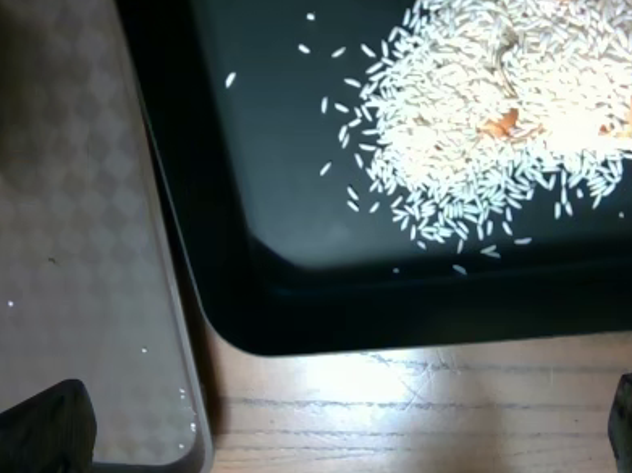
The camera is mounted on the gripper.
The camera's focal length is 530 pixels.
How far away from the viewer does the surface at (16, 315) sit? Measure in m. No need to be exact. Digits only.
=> 0.29
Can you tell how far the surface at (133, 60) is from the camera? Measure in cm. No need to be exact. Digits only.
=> 19
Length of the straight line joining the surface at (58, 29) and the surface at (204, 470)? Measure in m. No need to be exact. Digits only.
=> 0.23
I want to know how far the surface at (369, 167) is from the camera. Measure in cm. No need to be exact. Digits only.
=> 22
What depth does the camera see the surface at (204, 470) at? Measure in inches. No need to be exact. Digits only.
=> 11
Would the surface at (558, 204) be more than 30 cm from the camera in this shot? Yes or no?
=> no
